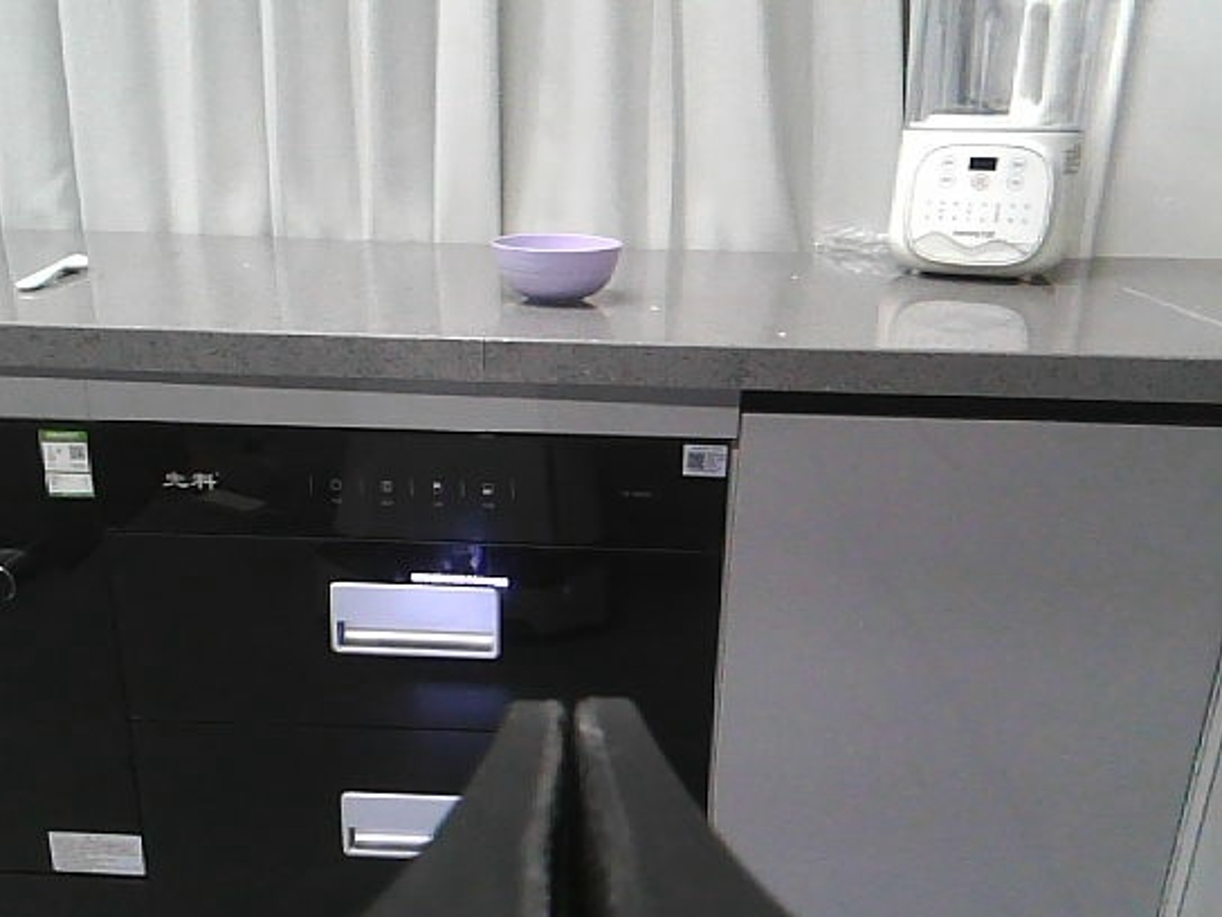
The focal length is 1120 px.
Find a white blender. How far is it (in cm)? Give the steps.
Location: (991, 147)
Edge pixels: (907, 124), (1081, 143)
Size in the image = sqrt((1081 - 907)^2 + (143 - 124)^2) = 175 px
Actual size: about 18.7 cm
Depth = focal length * actual size / size in the image = 1120 * 18.7 / 175 = 119.7 cm
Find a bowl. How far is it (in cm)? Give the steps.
Location: (553, 268)
Edge pixels: (499, 268), (614, 268)
Size in the image = 614 - 499 = 115 px
Actual size: about 11.2 cm
Depth = focal length * actual size / size in the image = 1120 * 11.2 / 115 = 109.1 cm
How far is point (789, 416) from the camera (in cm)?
98.0
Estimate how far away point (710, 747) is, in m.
1.111
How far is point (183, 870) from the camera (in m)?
1.197
